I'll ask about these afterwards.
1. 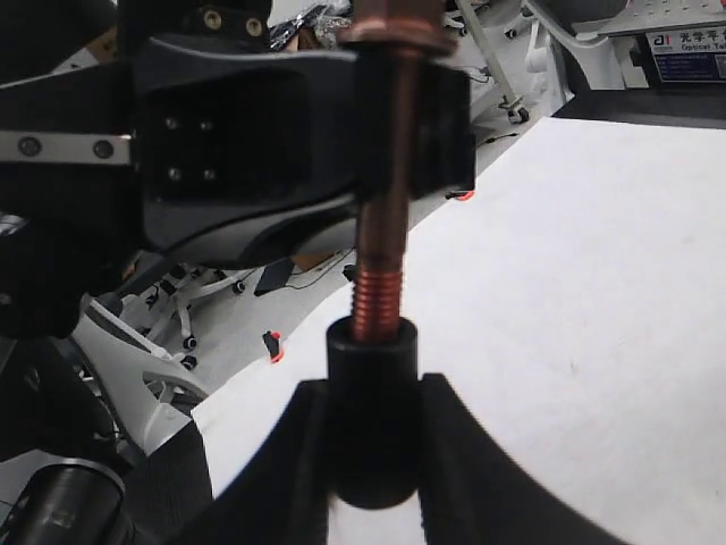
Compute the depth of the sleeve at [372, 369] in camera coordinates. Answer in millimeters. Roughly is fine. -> 98mm
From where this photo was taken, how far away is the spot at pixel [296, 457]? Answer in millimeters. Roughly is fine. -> 85mm
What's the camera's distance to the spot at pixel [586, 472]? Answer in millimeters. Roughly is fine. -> 345mm
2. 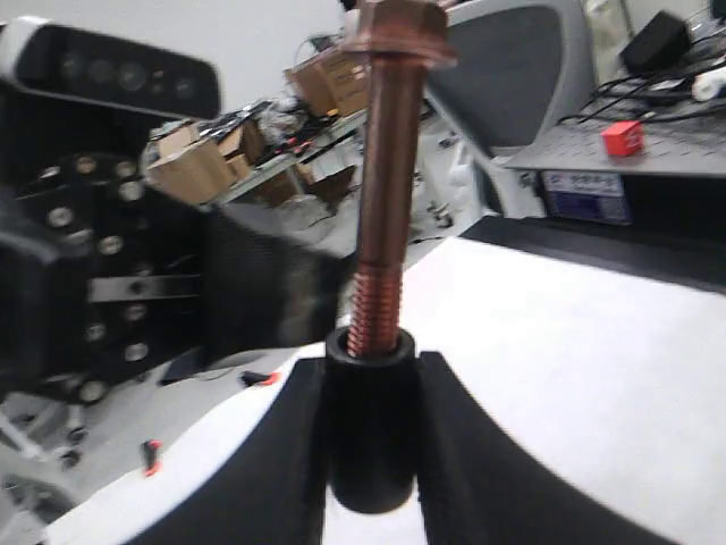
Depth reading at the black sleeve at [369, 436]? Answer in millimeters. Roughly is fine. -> 105mm
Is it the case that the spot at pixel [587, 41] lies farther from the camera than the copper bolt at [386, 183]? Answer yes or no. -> Yes
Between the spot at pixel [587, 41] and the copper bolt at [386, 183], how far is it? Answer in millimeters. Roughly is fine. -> 1094mm
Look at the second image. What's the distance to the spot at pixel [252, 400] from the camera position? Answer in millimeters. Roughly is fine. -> 682mm
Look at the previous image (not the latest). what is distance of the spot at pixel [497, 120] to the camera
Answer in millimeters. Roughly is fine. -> 2876mm
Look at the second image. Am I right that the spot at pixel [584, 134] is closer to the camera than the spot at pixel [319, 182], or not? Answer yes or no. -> Yes
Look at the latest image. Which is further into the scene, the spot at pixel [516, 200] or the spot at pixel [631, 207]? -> The spot at pixel [516, 200]
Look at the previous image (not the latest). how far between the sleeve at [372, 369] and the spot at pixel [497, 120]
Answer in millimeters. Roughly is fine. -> 2936mm
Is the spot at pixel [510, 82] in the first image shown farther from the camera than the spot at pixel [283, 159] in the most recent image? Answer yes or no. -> Yes
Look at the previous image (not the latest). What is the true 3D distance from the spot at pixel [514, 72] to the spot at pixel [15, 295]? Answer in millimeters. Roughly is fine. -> 3213mm
